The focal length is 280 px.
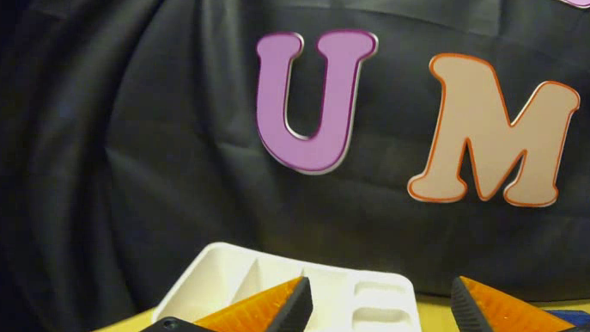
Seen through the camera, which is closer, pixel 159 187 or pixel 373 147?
pixel 373 147

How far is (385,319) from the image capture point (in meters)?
0.325

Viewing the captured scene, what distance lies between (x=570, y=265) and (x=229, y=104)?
98.2 cm

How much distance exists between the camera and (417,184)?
47.0 centimetres

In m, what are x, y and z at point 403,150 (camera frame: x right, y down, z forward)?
(0.196, -0.033, 0.473)

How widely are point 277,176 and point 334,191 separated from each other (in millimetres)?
138

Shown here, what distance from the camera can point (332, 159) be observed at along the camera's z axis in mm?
526

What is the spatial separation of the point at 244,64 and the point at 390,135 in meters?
0.396

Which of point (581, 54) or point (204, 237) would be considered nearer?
point (581, 54)

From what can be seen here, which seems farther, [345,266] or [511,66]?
[345,266]

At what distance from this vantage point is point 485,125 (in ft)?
1.321

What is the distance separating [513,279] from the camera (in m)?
0.451

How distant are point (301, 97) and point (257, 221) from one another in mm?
359

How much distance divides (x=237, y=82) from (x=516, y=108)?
617 mm

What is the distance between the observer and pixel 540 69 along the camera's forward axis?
0.345 metres

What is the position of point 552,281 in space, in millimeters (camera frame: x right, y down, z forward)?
(618, 364, 411)

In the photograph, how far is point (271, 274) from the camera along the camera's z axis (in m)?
0.457

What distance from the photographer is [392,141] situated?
0.478m

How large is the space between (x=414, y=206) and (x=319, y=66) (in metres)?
0.376

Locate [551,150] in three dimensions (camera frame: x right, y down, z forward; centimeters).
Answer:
(50.3, -3.3, 37.0)

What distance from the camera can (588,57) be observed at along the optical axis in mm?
290
